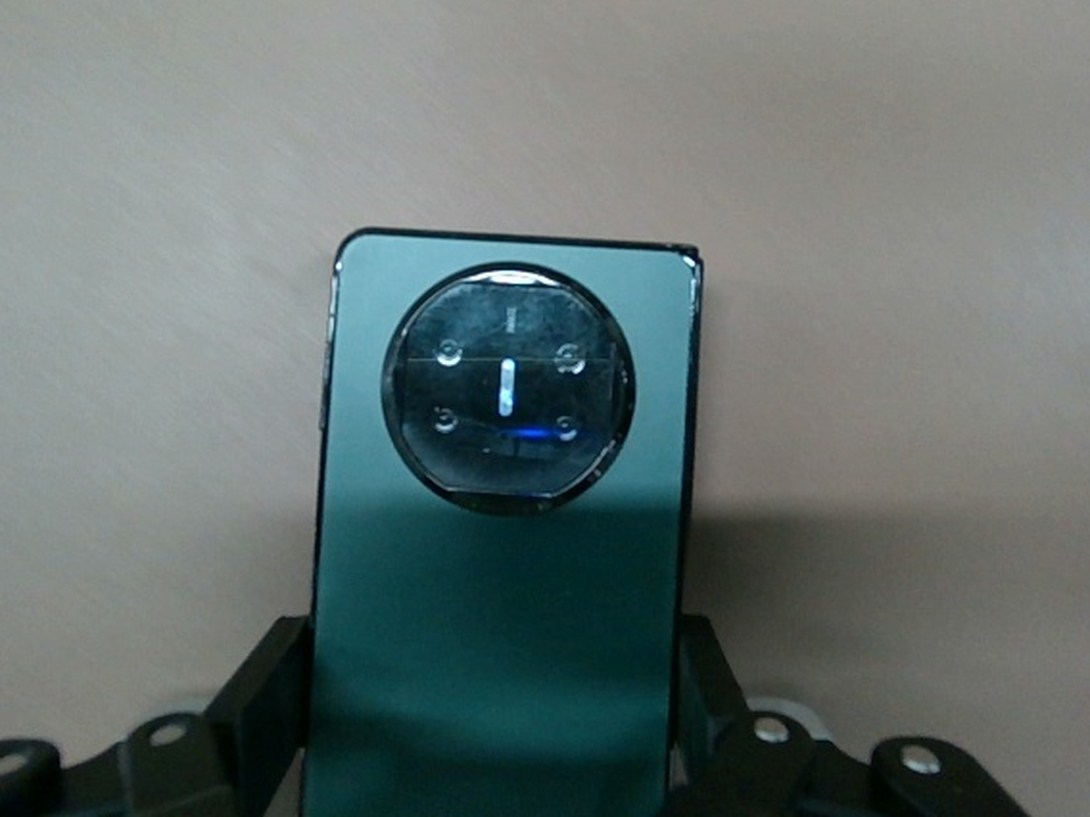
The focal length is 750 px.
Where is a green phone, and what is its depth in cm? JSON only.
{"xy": [507, 424], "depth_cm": 13.7}
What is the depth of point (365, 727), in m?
0.137
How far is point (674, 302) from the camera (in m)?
0.140
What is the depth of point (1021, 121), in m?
0.177
